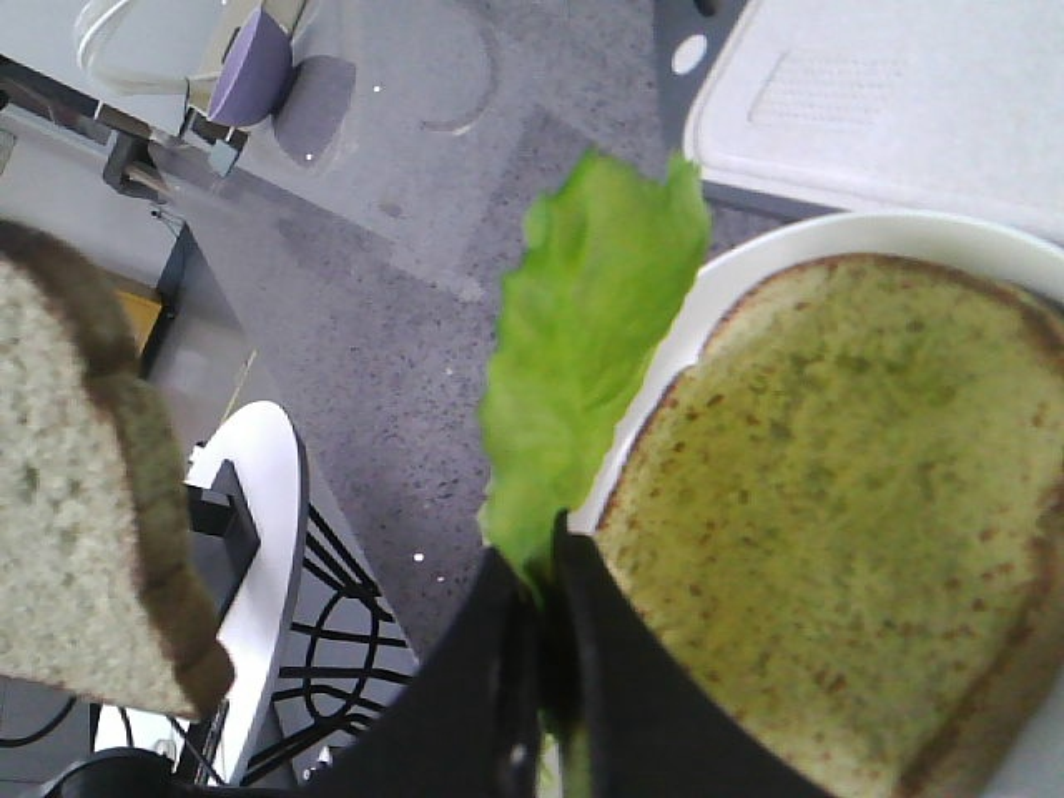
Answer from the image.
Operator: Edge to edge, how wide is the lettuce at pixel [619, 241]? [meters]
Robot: 0.023 meters.
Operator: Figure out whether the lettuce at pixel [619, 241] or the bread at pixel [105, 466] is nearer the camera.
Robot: The lettuce.
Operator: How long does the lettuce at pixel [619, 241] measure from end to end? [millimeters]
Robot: 54 millimeters.
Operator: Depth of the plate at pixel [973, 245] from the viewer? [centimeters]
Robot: 16.9 centimeters.
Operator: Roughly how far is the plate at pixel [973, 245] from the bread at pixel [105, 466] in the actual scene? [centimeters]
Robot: 19.6 centimeters.
